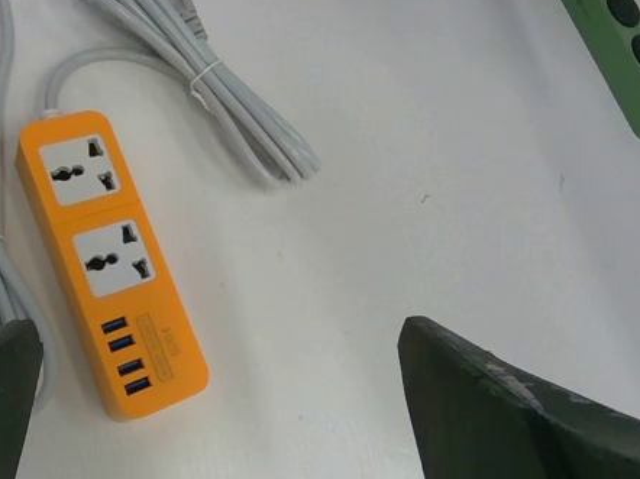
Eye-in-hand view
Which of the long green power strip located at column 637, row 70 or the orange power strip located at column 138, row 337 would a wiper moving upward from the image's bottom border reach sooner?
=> The orange power strip
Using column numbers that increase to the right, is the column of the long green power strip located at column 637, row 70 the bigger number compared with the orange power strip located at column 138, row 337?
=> Yes
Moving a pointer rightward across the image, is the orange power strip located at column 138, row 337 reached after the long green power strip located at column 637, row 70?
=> No
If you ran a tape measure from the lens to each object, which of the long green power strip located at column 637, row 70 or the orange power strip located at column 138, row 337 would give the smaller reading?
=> The orange power strip
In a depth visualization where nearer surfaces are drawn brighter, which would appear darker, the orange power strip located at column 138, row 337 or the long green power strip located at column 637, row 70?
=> The long green power strip
